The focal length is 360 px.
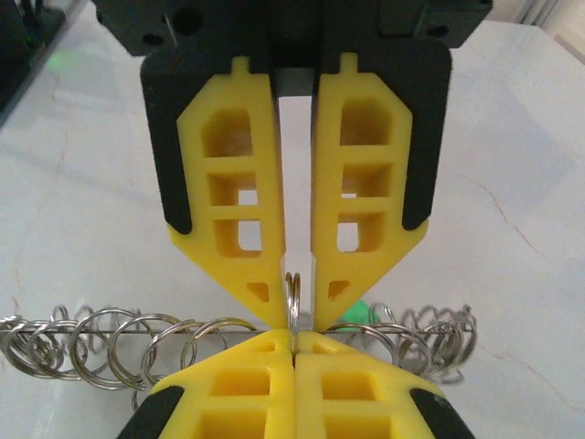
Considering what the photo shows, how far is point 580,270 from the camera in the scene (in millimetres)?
273

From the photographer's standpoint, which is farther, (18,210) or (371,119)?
(18,210)

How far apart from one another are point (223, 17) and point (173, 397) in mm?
71

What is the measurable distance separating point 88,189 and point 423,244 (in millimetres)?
250

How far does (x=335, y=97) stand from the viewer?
0.07m

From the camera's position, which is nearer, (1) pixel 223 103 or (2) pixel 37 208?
(1) pixel 223 103

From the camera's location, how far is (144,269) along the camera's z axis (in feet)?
0.74

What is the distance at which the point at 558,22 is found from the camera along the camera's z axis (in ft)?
2.03

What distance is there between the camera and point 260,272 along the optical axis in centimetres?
8.4

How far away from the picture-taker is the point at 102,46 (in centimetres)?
38.6

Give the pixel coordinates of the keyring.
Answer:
(157, 332)

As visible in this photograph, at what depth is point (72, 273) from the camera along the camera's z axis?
8.55 inches

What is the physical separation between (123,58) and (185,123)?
36.9 centimetres

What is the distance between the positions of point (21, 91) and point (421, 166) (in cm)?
37.9

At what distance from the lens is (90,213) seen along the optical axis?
0.808 feet

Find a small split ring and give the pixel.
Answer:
(293, 290)

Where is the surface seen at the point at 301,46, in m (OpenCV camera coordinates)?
(0.002, -0.038, 0.078)

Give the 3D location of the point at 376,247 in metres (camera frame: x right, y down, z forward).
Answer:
(0.020, 0.006, 0.082)

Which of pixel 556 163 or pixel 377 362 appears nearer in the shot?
pixel 377 362
